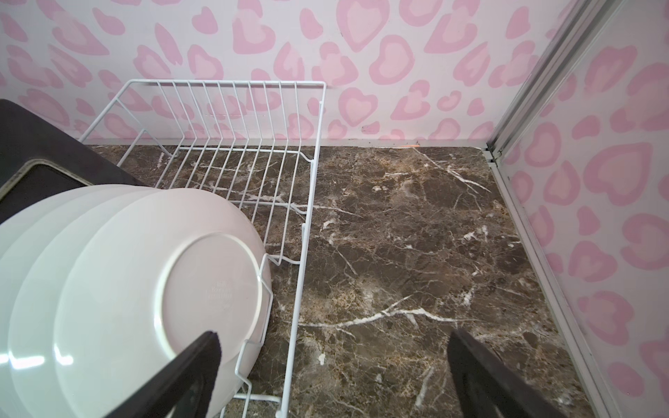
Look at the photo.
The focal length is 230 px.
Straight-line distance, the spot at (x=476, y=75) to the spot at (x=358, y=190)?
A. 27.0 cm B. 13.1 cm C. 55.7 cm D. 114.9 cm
A

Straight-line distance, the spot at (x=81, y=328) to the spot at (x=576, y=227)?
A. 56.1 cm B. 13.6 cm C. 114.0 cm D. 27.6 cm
A

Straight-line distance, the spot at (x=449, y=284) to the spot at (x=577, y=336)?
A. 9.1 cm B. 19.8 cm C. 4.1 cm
B

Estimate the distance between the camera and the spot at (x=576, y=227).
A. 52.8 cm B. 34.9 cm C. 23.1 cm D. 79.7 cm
B

